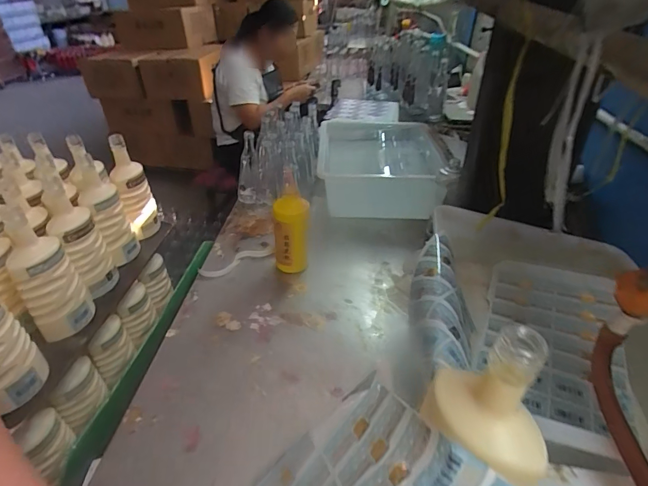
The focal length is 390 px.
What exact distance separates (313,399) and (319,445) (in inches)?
7.94

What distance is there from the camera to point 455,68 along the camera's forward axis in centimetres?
167.9

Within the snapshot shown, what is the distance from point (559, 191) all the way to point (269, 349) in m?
0.52

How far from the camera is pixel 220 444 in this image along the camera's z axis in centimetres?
58.3

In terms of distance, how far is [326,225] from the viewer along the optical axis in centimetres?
119.2

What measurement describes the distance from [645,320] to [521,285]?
353mm

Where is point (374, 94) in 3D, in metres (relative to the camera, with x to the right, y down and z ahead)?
(0.196, -0.589, 1.553)

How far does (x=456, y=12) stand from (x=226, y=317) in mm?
1658

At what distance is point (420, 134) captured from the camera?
4.545 feet

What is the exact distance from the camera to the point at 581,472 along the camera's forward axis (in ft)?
1.51

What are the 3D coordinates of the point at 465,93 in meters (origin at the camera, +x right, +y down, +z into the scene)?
(0.554, -0.592, 1.568)

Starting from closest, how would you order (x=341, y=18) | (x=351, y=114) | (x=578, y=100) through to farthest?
(x=578, y=100) < (x=351, y=114) < (x=341, y=18)

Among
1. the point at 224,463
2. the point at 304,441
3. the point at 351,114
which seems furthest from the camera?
the point at 351,114

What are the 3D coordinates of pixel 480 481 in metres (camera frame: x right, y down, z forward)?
(0.113, 0.174, 0.291)

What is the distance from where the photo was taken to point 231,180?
170.6cm

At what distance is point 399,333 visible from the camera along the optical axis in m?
0.77

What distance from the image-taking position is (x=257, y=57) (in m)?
1.31

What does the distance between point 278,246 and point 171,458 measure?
457 mm

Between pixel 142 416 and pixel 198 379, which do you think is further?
pixel 198 379

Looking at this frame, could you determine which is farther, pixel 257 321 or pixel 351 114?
pixel 351 114

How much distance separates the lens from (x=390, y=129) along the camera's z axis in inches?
53.71

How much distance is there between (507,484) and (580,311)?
0.52m

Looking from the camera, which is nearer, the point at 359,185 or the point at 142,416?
the point at 142,416
